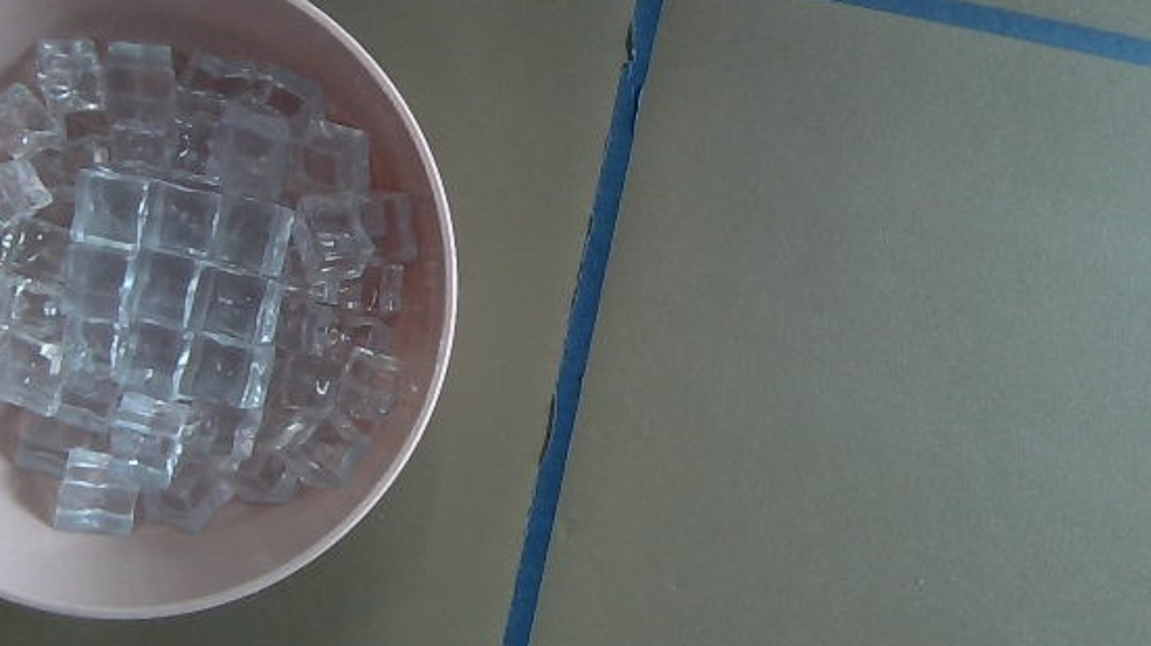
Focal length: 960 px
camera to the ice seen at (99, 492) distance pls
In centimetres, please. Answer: 33.3
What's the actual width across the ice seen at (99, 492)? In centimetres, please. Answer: 2.5
